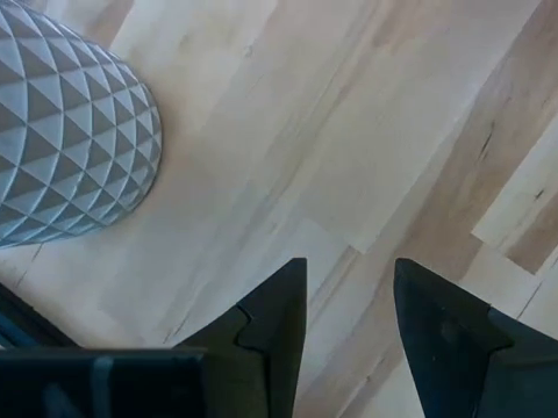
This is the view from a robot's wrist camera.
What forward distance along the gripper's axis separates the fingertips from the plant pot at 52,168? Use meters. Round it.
approx. 0.07 m
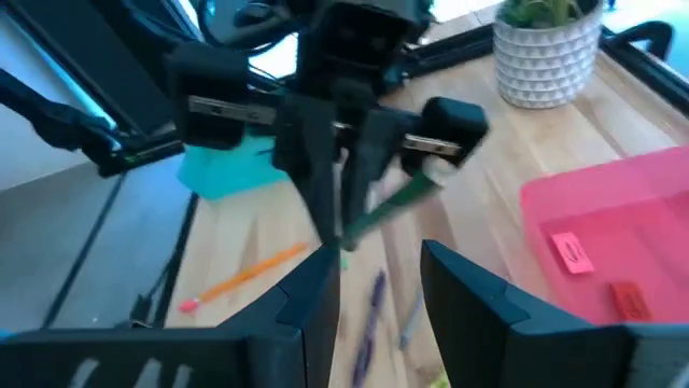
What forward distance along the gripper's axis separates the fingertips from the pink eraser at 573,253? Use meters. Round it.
approx. 0.23 m
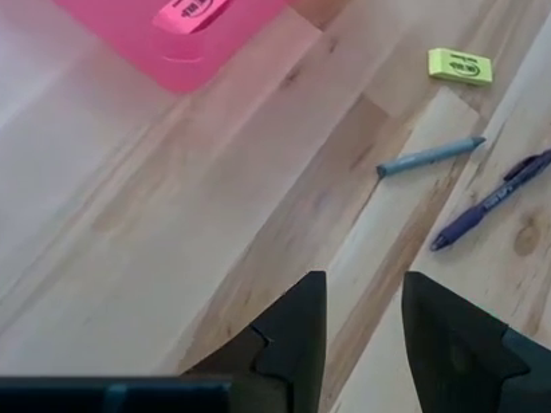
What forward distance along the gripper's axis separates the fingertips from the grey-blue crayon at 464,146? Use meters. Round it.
approx. 0.21 m
